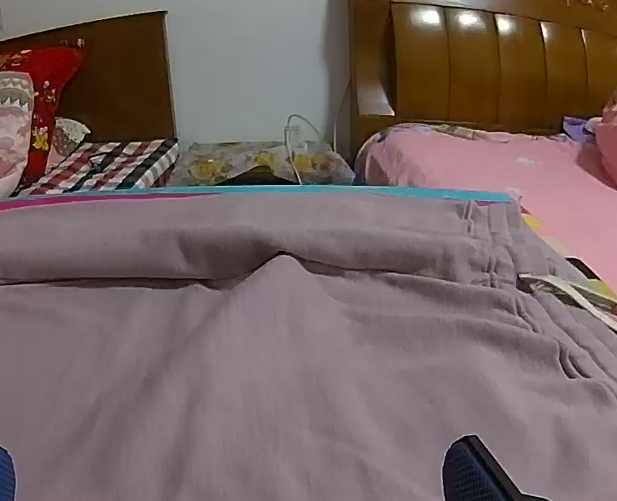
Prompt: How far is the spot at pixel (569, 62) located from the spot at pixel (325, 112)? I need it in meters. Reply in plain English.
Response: My estimate is 0.88 metres.

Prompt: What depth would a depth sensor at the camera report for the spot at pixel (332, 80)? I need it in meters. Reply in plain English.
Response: The camera is 1.70 metres from the spot at pixel (332, 80).

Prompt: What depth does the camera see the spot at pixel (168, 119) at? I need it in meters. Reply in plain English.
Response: Its depth is about 1.70 metres.

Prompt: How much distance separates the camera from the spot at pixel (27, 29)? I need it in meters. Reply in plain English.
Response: The camera is 1.53 metres from the spot at pixel (27, 29).

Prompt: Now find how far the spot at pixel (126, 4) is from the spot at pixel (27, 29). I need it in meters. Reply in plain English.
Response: Just about 0.38 metres.

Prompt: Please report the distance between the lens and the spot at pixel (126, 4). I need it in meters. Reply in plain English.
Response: The spot at pixel (126, 4) sits about 1.54 metres away.

